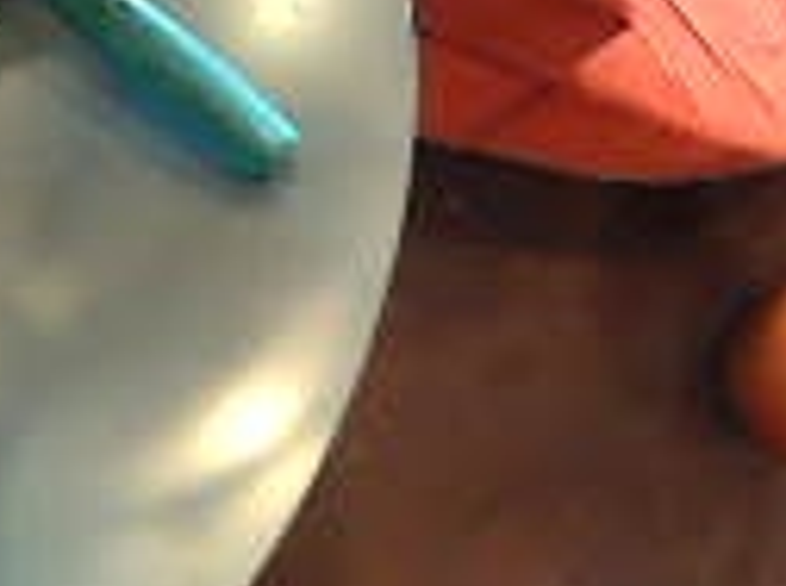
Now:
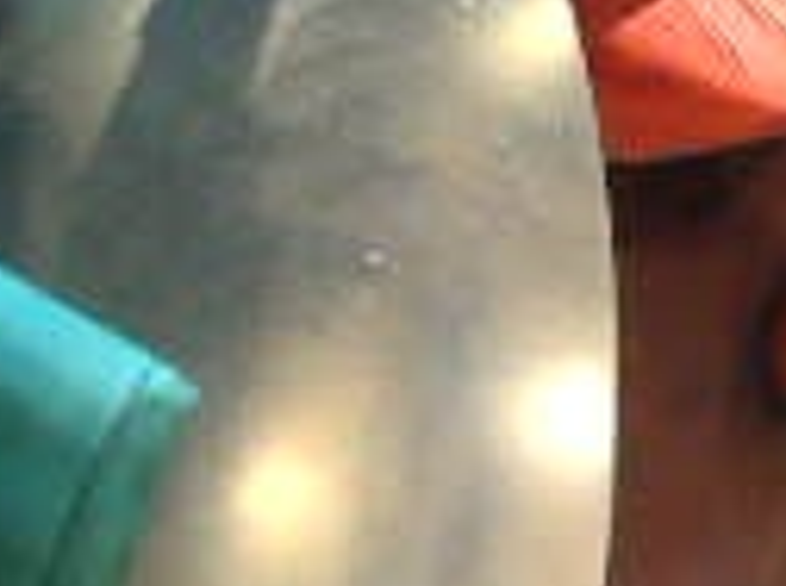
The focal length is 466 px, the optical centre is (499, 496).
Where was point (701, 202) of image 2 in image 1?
[670, 229]
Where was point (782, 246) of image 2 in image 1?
[747, 279]
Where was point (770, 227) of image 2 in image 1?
[737, 260]
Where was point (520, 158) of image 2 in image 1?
[378, 126]
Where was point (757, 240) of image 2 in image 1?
[722, 269]
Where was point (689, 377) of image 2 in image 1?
[639, 374]
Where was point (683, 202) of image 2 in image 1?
[652, 226]
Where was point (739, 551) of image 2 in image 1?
[677, 547]
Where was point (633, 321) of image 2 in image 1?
[592, 316]
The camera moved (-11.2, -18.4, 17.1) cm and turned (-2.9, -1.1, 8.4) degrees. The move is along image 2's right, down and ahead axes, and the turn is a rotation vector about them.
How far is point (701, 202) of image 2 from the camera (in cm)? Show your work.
In image 1: (670, 229)
Lens distortion: too large to triangulate
Estimated depth ≈ 104.2 cm
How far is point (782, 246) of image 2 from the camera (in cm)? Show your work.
In image 1: (747, 279)
Lens distortion: too large to triangulate
Estimated depth ≈ 123.9 cm
